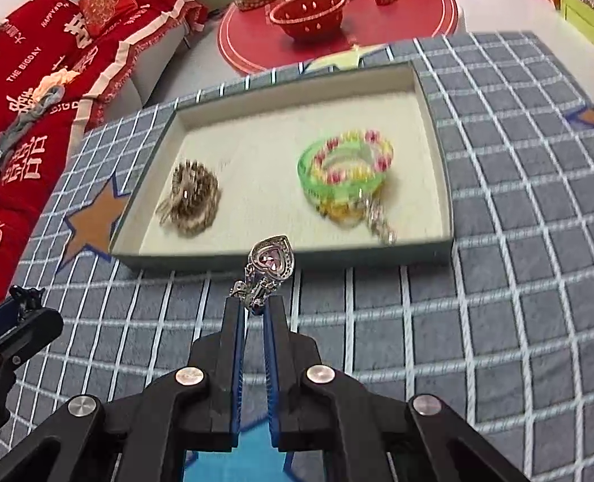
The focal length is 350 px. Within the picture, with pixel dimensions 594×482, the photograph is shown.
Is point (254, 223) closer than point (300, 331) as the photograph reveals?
No

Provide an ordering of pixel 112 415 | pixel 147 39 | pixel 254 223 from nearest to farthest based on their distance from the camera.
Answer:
pixel 112 415 < pixel 254 223 < pixel 147 39

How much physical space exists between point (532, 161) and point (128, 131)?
0.544m

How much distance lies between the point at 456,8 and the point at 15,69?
76.70 inches

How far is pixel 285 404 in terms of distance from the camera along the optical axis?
0.244ft

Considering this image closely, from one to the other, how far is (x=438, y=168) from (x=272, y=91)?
0.676 ft

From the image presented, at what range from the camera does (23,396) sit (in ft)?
0.892

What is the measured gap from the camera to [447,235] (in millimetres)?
224

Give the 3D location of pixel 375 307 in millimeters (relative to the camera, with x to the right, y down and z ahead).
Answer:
(55, 46, 233)

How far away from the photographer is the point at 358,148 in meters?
0.281

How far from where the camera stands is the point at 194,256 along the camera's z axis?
0.261m

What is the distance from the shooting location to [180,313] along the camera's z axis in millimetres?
276

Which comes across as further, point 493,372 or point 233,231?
point 233,231

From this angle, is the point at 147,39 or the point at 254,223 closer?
the point at 254,223

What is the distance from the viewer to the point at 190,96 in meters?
0.473

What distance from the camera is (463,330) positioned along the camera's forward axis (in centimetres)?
20.5

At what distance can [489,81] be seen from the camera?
0.310 meters

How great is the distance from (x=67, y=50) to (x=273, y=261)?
7.088ft

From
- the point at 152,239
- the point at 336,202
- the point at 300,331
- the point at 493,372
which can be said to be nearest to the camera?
the point at 493,372

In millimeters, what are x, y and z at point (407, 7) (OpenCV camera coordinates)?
(290, -555, 675)

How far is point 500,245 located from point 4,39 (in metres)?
2.205

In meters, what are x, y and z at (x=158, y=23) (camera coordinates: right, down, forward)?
(-0.709, -1.169, 1.490)

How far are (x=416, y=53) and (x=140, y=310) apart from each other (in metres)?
0.422
